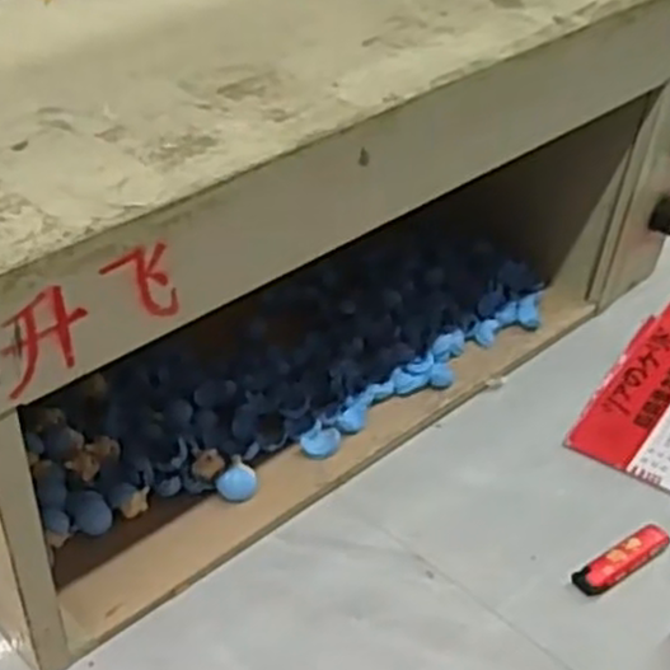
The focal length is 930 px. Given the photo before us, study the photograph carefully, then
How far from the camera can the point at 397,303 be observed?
816 mm

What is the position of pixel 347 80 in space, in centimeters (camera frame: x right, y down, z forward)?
(0.5, -13.7, 53.6)

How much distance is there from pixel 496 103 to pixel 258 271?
18.5cm

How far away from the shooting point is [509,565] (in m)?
0.626

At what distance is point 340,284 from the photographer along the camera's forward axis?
83.8cm

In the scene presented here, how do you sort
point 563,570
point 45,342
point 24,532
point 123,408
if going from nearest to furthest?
point 45,342
point 24,532
point 563,570
point 123,408

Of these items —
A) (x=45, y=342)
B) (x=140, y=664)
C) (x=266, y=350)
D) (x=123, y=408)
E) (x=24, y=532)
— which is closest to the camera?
(x=45, y=342)

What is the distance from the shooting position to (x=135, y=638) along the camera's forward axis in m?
0.552

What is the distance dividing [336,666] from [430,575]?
0.321 ft

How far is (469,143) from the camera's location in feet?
1.891

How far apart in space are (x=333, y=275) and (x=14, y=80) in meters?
0.376

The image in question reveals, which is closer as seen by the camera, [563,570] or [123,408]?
[563,570]

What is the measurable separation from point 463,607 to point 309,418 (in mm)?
183

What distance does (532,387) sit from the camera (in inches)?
30.03

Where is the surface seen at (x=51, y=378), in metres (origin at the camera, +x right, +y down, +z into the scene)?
(-0.132, 0.020, 0.422)

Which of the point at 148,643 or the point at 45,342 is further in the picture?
the point at 148,643

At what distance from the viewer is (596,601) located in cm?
60.4

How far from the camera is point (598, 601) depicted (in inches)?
23.81

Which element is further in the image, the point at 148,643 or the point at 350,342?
the point at 350,342

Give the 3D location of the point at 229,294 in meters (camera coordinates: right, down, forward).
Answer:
(-0.056, -0.020, 0.489)

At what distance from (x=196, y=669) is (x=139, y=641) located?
4.1cm

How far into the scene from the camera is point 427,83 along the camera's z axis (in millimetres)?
538

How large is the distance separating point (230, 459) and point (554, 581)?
0.761 feet
